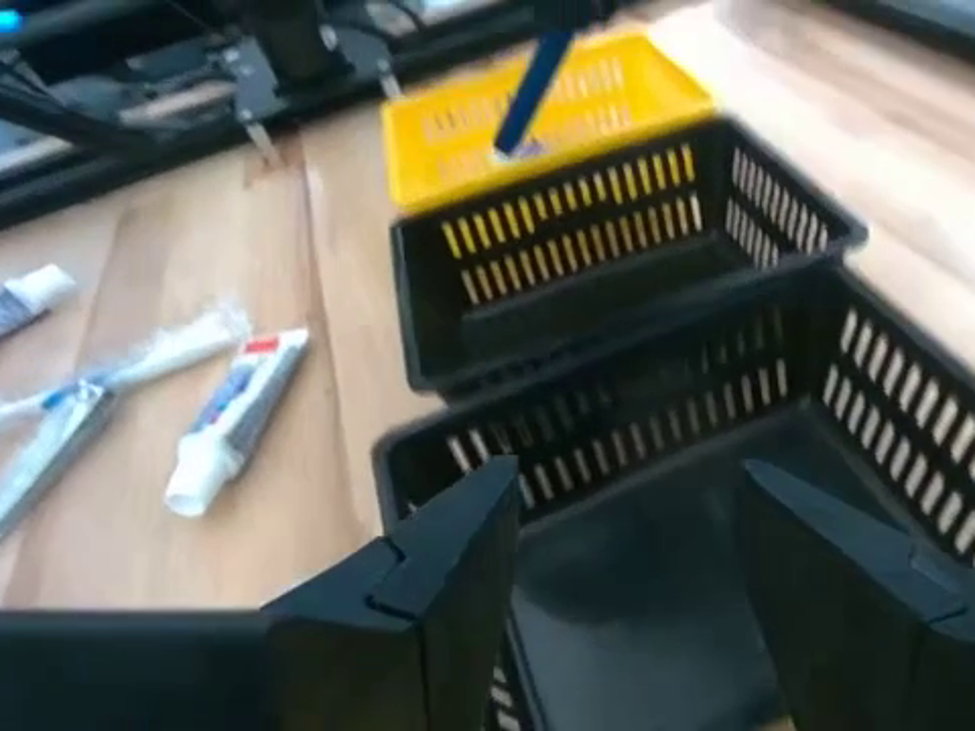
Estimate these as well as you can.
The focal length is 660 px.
How far should you strafe to line up with the black basket at (539,262)?
[a] right: 28 millimetres
[b] left: 28 millimetres
=> b
Still short of the toothpaste tube at (214,447) after the jaws advance 60 millimetres straight ahead?
[a] Yes
[b] No
=> a
How far across, left or right, is the toothpaste tube at (214,447) from the jaws?
[a] right: 154 millimetres
[b] left: 154 millimetres
=> b
How far must the jaws travel forward to reach the level of the black basket at (539,262)?
[a] 205 millimetres
[b] 427 millimetres
=> a
